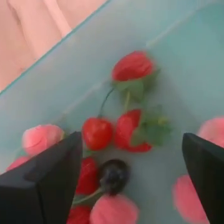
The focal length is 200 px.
1. How far must I translate sideways so my jaws align with the dark berry at (114, 174)? [centimetres]
Left: 1.2 centimeters
2. Along the approach direction, how far is the dark berry at (114, 174) past the fingertips?
(a) 2.3 centimeters (b) 1.2 centimeters
a
3. Relative to the claw's center line in the wrist camera, how far up or down is the dark berry at (114, 174)?
(a) down: 3.7 centimeters (b) up: 3.7 centimeters
a
